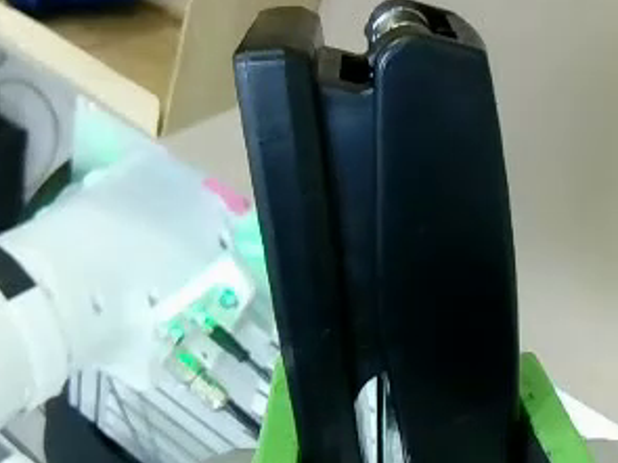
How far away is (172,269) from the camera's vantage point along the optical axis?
0.547m

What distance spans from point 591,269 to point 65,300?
1.093 feet

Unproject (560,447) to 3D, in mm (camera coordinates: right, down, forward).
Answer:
(39, 34, 112)

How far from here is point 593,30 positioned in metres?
0.253

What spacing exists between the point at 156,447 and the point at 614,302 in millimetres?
603

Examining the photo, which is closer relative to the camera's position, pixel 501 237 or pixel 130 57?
pixel 501 237

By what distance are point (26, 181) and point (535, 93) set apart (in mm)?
1914

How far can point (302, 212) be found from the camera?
10.1 centimetres

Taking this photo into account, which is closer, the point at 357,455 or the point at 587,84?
the point at 357,455

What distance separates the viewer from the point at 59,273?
48.3 cm

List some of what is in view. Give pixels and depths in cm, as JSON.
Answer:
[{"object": "black stapler", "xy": [411, 258], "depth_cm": 10.4}]

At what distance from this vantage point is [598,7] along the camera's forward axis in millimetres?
248

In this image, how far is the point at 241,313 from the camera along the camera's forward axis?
1.956 ft

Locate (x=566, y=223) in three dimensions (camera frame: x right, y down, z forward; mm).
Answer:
(101, -3, 288)

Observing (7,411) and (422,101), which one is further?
(7,411)

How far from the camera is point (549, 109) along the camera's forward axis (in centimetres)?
27.4

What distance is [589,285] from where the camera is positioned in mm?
293

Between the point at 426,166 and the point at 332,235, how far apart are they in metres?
0.016
